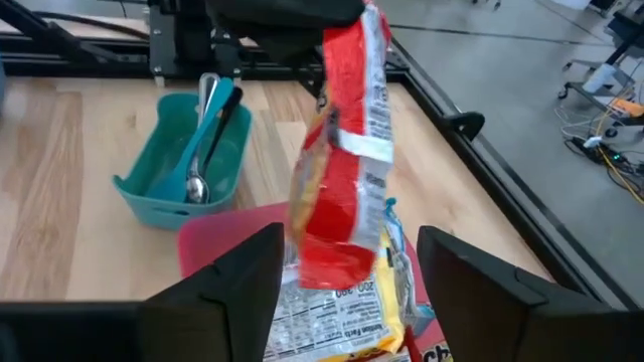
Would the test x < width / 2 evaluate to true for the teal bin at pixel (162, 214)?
Yes.
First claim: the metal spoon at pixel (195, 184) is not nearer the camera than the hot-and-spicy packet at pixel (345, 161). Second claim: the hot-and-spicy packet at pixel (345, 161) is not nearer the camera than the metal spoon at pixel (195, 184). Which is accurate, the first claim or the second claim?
The first claim.
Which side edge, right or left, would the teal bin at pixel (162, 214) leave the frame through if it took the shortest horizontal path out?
Left.
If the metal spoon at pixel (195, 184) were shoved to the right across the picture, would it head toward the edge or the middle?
The middle.
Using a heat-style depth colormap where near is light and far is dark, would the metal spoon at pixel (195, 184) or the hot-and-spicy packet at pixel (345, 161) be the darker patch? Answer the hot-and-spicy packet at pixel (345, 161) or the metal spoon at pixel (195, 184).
The metal spoon.
